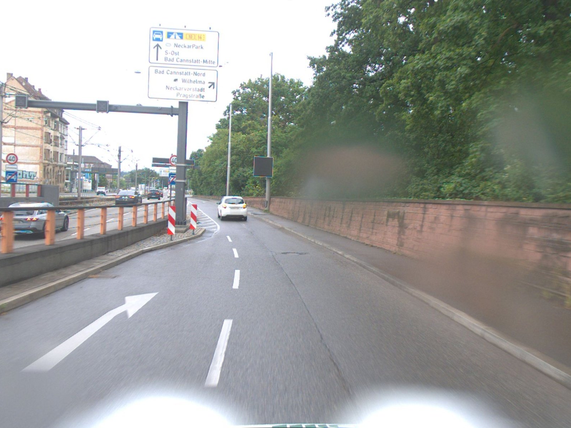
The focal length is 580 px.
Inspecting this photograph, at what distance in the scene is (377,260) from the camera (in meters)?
16.9

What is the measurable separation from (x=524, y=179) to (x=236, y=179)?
6229 cm

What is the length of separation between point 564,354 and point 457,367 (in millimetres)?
1312

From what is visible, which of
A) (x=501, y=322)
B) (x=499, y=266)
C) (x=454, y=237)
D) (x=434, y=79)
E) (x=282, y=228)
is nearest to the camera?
(x=501, y=322)

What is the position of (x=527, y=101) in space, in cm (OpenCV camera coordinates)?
(681, -303, 1617)

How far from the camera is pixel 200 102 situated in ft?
84.3

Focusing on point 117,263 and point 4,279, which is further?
point 117,263

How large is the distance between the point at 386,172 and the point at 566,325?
693 inches

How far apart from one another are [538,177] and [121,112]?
61.0 ft

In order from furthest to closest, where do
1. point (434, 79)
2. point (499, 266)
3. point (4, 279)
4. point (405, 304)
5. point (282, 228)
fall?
1. point (282, 228)
2. point (434, 79)
3. point (499, 266)
4. point (405, 304)
5. point (4, 279)

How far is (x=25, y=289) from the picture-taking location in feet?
33.4

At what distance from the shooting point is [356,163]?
1032 inches

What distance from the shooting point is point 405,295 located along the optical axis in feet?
36.4

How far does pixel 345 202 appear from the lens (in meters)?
25.1

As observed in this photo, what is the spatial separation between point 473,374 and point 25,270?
7.70 m

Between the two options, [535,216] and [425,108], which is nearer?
[535,216]

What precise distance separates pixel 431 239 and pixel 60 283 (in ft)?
30.7

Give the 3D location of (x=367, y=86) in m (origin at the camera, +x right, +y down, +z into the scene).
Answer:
(5.35, -7.95, 37.72)

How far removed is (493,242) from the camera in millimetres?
12158

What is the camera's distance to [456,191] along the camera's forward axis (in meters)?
16.4

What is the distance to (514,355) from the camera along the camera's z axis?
21.0ft

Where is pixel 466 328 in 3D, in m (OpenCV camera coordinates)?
(2.48, 1.49, 7.87)

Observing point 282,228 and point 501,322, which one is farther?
point 282,228
